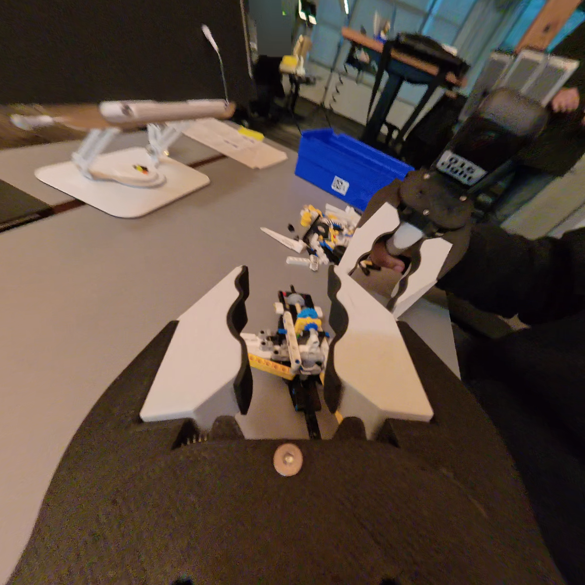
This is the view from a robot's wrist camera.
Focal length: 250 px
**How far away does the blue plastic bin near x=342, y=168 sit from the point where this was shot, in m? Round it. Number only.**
0.60

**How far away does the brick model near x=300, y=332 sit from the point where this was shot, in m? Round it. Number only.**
0.25

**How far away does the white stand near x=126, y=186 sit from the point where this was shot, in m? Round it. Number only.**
0.40

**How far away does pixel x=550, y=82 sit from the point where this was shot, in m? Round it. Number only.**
1.01

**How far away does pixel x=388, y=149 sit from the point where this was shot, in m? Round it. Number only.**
1.78

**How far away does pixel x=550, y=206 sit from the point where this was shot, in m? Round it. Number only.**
2.80

